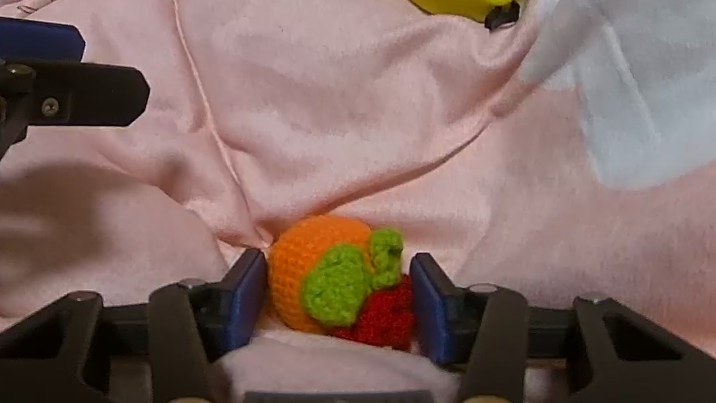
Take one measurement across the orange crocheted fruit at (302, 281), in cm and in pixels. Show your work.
Physical span ≈ 3.4 cm
Edges: (280, 317), (342, 216)
Apparent span = sqrt((342 - 280)^2 + (317 - 216)^2) = 119 px
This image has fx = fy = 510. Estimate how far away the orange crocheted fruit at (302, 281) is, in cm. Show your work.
Depth = focal length * physical span / apparent span = 510 * 3.4 / 119 = 14.6 cm
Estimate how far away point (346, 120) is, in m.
0.18
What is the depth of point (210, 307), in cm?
10.2
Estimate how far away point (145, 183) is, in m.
0.18
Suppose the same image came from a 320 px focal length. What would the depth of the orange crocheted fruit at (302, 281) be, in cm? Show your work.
Depth = focal length * physical span / apparent span = 320 * 3.4 / 119 = 9.1 cm
